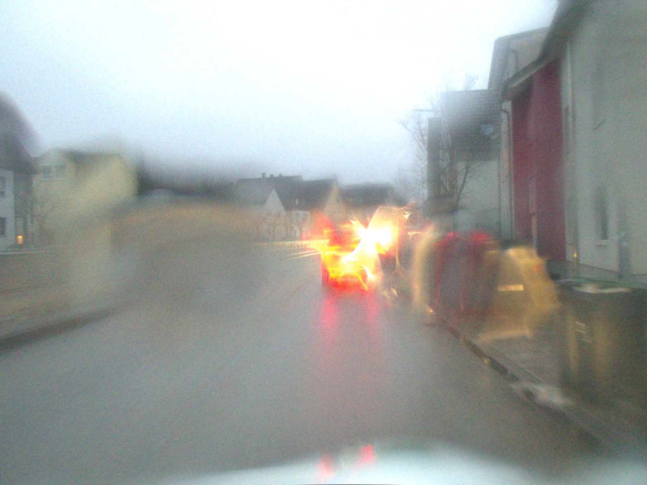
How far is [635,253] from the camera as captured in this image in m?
12.7

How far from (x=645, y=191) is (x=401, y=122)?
6.95m

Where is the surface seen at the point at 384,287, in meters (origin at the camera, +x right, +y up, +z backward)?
(1.87, -1.33, -19.91)

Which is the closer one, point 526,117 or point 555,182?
point 555,182

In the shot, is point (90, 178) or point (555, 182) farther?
point (90, 178)

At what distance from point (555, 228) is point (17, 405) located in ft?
60.8

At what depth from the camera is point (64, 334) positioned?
10.1 m

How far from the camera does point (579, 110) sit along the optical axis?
1825 cm

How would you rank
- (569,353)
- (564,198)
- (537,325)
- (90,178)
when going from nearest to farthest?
1. (569,353)
2. (537,325)
3. (564,198)
4. (90,178)

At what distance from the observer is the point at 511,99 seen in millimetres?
23483

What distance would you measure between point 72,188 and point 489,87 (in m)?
48.2

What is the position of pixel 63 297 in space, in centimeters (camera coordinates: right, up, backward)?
(-488, -98, -1245)

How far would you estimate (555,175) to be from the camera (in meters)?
21.1

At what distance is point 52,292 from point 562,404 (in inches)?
374

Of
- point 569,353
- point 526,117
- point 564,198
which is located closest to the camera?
point 569,353

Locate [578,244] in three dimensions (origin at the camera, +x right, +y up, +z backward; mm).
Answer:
(7354, -49, -18642)

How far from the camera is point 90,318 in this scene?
11531mm

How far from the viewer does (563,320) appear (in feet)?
22.1

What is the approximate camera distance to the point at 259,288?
19667mm

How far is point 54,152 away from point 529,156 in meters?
46.5

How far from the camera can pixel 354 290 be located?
65.4 feet

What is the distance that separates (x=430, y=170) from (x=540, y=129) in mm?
5198

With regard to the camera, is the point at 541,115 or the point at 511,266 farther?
the point at 541,115
